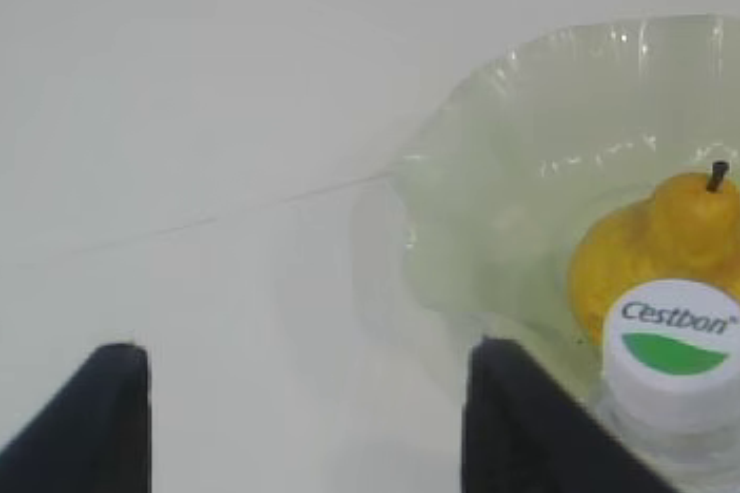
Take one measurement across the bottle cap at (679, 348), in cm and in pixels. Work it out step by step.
Actual span ≈ 3.3 cm
Edge pixels: (679, 281), (679, 432)
Apparent span = 432 - 281 = 151 px
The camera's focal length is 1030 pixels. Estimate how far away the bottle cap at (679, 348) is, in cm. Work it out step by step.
Distance from the camera = focal length × actual span / apparent span = 1030 × 3.3 / 151 = 22.5 cm
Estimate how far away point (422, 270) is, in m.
0.426
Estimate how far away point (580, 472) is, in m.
0.088
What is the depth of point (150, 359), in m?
0.490
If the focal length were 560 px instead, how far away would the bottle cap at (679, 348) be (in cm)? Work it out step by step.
Distance from the camera = focal length × actual span / apparent span = 560 × 3.3 / 151 = 12.2 cm
